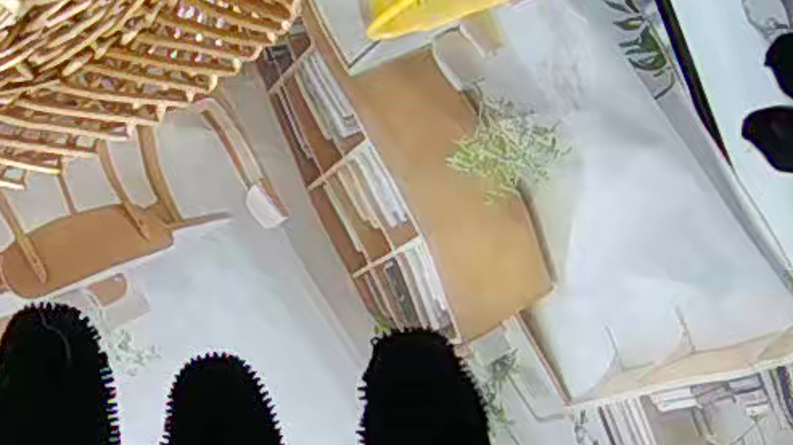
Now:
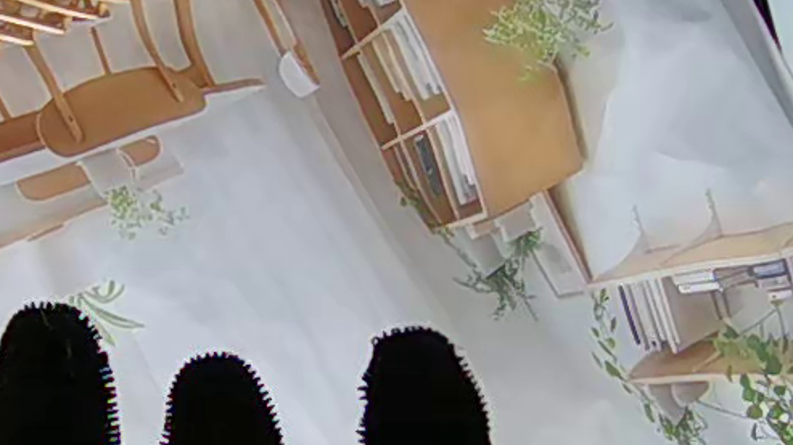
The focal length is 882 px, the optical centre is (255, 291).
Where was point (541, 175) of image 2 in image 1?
[512, 298]
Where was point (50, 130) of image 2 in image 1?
[14, 272]
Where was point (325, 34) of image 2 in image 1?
[291, 167]
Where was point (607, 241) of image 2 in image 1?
[582, 362]
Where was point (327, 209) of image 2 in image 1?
[300, 342]
